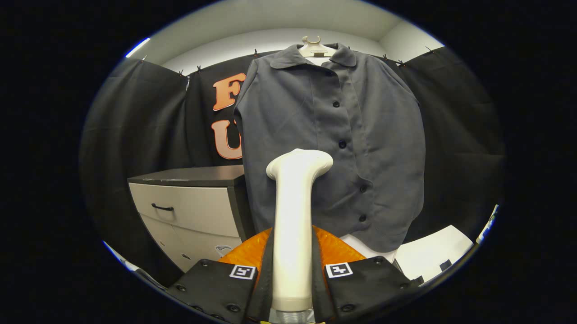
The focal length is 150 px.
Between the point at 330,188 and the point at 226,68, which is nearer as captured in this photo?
the point at 330,188

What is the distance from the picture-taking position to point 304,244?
101mm

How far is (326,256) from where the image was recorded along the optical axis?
8.5cm

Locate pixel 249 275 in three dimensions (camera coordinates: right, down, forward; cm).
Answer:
(-2.3, 6.8, 5.7)

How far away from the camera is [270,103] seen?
0.284 meters

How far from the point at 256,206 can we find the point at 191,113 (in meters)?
1.129

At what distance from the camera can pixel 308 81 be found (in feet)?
0.893

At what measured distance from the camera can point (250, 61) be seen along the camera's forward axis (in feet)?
2.829

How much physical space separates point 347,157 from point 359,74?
25.0 cm

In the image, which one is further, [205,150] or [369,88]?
[205,150]

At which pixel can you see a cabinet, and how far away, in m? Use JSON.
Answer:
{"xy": [189, 211], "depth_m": 0.311}

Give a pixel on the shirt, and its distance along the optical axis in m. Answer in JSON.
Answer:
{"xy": [333, 144], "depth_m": 0.272}

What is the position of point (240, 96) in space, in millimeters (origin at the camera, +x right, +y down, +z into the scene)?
(-115, -186, 282)

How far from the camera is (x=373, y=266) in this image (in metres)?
0.056

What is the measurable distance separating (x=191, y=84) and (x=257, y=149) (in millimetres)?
1291

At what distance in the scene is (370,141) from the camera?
10.39 inches

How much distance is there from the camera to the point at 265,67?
11.36 inches

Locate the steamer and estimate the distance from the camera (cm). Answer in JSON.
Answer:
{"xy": [294, 225], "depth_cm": 11.5}

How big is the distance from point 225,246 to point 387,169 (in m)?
0.466

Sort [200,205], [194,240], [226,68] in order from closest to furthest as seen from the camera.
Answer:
[200,205]
[194,240]
[226,68]

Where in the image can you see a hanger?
[315,47]
